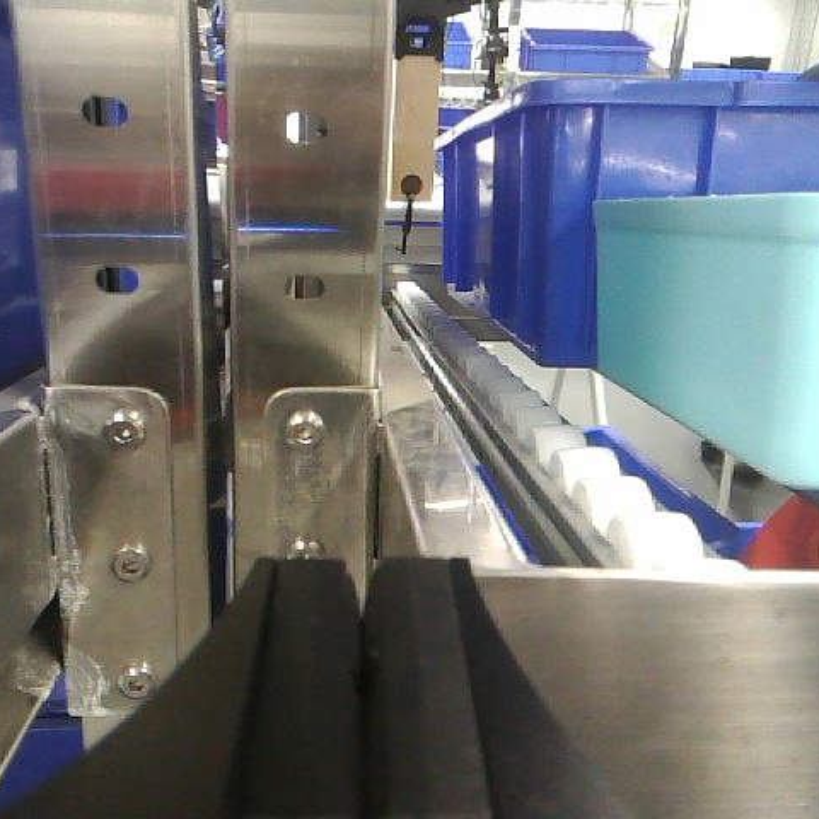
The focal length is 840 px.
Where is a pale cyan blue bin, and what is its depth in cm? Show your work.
Position in the image: (753, 316)
Endpoints: (753, 195), (753, 464)
Span in pixels = 464 − 195 = 269 px
Real span ≈ 10.7 cm
Distance = focal length × real span ÷ span in pixels = 840 × 10.7 ÷ 269 = 33.4 cm
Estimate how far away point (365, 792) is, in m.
0.074
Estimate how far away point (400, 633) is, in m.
0.091
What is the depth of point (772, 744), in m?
0.172
